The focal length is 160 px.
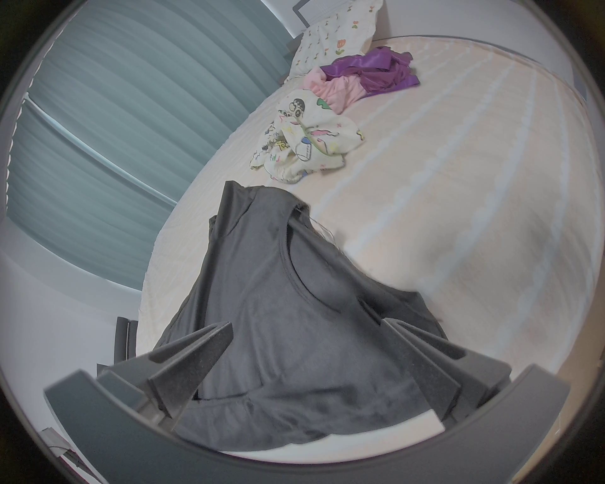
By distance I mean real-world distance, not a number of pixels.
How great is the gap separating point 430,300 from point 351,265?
77 millimetres

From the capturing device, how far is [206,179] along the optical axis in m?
0.702

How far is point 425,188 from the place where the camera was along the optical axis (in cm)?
14.4

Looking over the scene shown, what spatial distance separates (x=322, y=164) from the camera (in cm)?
20.0

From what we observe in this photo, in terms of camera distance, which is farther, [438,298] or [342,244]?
[342,244]

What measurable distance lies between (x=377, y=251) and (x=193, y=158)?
1595 mm

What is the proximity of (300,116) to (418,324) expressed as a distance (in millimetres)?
311

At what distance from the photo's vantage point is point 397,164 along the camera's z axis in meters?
0.174

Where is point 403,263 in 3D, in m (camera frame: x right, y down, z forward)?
(0.092, 0.020, 0.133)

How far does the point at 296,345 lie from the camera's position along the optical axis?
0.153 meters

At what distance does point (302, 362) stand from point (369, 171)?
0.234 metres

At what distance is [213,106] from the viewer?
0.958 m

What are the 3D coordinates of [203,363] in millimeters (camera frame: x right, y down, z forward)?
(-46, 56, 57)

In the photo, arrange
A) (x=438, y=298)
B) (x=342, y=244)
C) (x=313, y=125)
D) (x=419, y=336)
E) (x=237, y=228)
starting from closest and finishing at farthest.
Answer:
(x=419, y=336) < (x=438, y=298) < (x=342, y=244) < (x=313, y=125) < (x=237, y=228)

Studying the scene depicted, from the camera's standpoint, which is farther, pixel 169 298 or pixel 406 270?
pixel 169 298

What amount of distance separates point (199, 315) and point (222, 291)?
0.080m

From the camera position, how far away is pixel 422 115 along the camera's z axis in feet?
0.576

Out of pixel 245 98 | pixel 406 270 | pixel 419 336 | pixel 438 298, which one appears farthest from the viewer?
pixel 245 98

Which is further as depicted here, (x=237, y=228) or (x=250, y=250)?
(x=237, y=228)

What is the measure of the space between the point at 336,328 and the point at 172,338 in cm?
41.1

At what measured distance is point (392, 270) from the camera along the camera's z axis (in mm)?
137

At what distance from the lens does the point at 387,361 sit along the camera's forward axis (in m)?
0.103

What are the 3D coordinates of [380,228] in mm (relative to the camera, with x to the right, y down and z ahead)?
(81, -14, 159)
